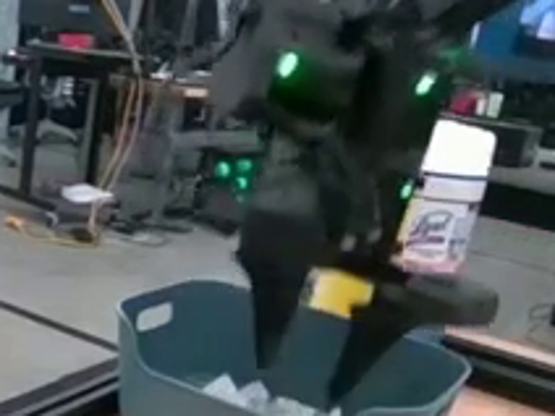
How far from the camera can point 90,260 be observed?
3792 millimetres

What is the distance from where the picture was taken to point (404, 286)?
47.9cm

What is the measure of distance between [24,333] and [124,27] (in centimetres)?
200.9

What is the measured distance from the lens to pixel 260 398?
0.589m

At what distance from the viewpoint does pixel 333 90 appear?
1.548 feet

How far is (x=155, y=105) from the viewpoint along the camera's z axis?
4.630 metres

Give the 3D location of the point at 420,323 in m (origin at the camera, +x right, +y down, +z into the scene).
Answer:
(0.072, 0.062, 0.476)

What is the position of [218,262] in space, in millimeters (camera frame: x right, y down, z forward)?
(-296, 265, 4139)

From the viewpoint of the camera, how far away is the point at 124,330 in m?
0.515

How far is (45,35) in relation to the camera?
4341mm

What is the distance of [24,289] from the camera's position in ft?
10.569

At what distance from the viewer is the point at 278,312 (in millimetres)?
549

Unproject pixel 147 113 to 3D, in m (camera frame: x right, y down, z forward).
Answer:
(-0.711, -0.507, 4.626)

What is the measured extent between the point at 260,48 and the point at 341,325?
0.721ft
